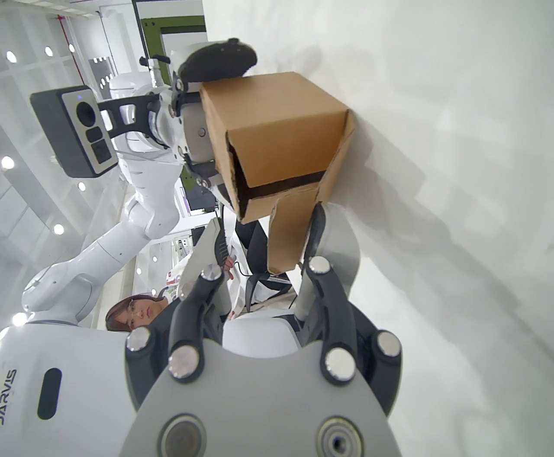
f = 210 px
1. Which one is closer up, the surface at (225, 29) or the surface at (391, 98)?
The surface at (391, 98).
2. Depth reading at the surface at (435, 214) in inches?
Roughly 3.7 inches.
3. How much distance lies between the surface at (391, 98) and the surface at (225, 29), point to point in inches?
Roughly 14.0 inches.
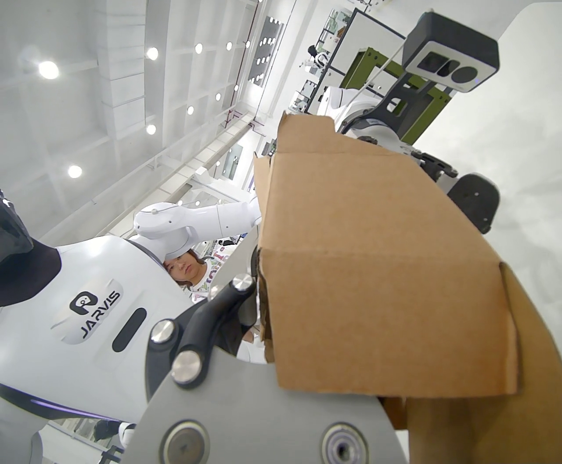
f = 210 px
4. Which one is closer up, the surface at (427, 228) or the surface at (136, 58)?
The surface at (427, 228).
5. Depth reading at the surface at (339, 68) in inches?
Roughly 50.1 inches.
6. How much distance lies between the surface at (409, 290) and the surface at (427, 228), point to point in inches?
Roughly 1.1 inches.
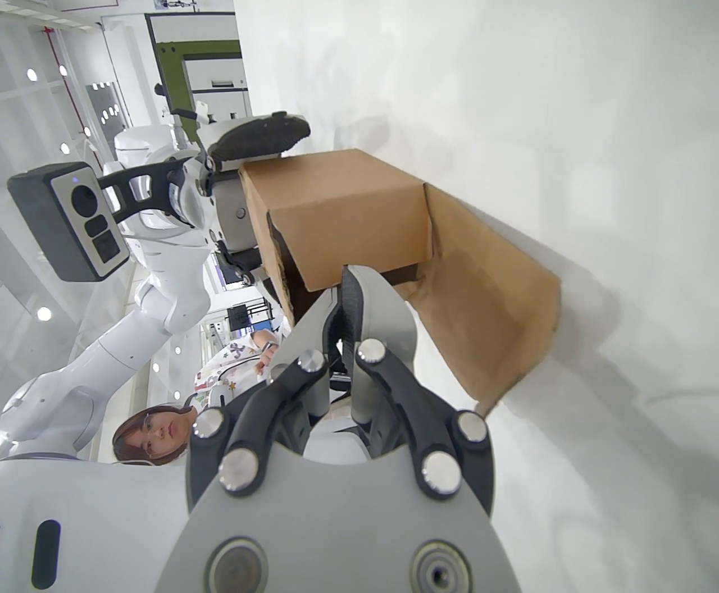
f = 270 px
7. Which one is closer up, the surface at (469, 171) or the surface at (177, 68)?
The surface at (469, 171).
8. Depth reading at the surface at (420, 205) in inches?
Roughly 5.2 inches.
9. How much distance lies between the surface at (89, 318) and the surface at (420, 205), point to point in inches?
Roughly 257.8 inches.
